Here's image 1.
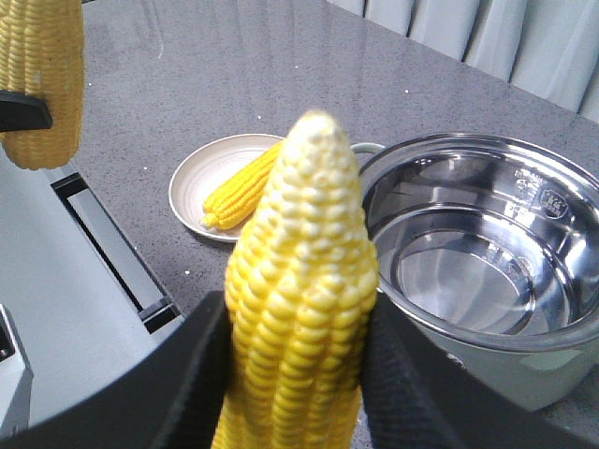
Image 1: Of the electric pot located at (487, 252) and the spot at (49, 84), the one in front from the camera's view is the spot at (49, 84).
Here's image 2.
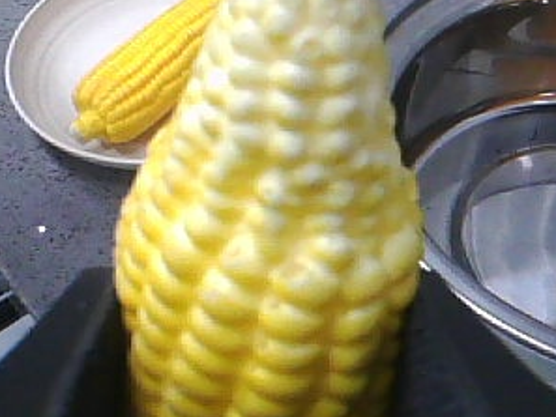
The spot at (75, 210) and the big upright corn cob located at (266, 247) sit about 458 mm from each other.
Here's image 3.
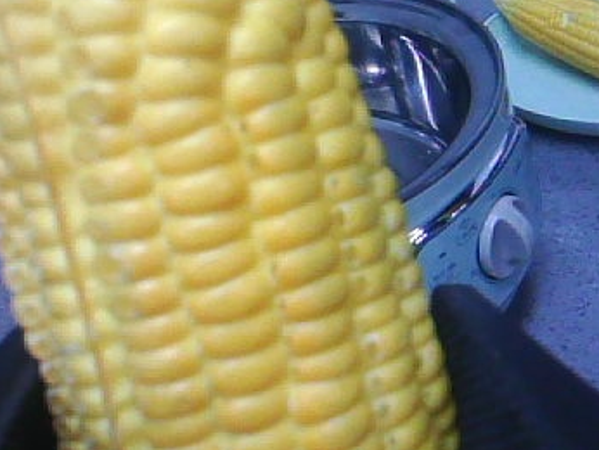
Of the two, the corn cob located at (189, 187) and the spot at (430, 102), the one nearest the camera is the corn cob located at (189, 187).
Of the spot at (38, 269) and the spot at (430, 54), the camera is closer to the spot at (38, 269).
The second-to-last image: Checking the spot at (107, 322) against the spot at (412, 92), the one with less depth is the spot at (107, 322).
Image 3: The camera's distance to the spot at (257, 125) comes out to 85 mm.
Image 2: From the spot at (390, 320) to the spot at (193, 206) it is 25 mm.
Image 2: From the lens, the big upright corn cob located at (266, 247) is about 98 mm away.
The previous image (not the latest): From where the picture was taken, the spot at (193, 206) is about 99 mm away.
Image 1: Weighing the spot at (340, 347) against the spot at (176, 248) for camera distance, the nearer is the spot at (340, 347).
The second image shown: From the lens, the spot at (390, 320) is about 104 mm away.
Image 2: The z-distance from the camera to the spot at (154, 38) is 555 mm.
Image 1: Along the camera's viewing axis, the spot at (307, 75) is 823 mm out.
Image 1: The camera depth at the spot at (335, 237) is 95 mm.
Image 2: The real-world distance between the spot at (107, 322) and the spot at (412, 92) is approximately 359 mm.
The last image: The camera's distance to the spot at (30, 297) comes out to 93 mm.
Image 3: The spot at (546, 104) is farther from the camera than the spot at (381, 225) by 499 mm.
